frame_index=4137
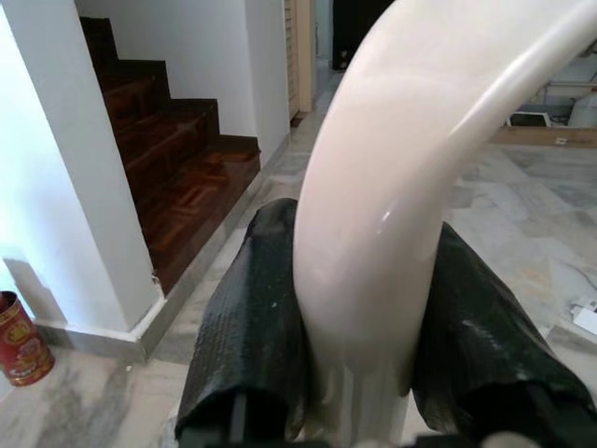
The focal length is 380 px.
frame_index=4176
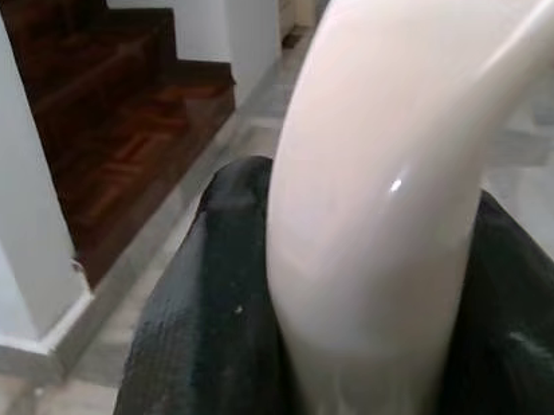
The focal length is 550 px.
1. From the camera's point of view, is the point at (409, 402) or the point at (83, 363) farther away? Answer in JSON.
{"estimate": "point at (83, 363)"}
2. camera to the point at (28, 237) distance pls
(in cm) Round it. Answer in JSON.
{"estimate_cm": 88}
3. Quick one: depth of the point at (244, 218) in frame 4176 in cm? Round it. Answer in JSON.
{"estimate_cm": 7}
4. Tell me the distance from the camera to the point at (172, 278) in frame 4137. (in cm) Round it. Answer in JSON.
{"estimate_cm": 107}
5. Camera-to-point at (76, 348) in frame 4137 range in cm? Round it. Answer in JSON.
{"estimate_cm": 100}
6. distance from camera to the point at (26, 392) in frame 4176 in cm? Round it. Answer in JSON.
{"estimate_cm": 97}
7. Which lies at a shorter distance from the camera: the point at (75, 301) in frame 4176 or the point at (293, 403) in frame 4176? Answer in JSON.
{"estimate": "point at (293, 403) in frame 4176"}
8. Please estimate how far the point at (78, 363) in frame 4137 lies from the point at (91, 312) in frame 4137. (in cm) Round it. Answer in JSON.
{"estimate_cm": 18}
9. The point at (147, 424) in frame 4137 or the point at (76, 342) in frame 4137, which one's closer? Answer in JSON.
{"estimate": "point at (147, 424) in frame 4137"}
